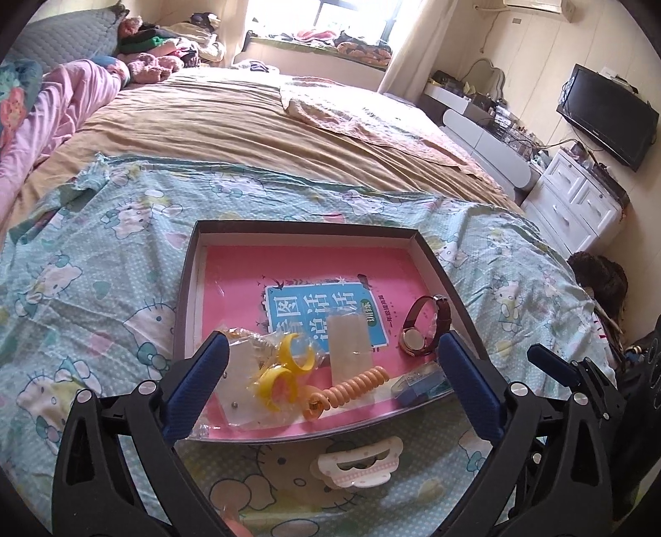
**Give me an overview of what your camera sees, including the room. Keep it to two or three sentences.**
My gripper is reaching over a bed with a pale blue patterned sheet, where a dark-rimmed, pink-based box or tray holds a watch, a coiled item, yellow pieces in clear plastic and a few other small things. A pale plastic clip-like item lies on the sheet just outside it. Behind are a tan bedspread, piled clothes and bedding, a bright window, white drawers and a wall-mounted screen.

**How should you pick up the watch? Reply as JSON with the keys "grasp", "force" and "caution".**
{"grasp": "close the jaws across the dark strap", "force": "gentle", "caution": "avoid pressing on the watch face or knocking the items beside it"}

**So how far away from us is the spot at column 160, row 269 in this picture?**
Roughly 245 millimeters.

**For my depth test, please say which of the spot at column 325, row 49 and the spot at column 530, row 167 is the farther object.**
The spot at column 325, row 49.

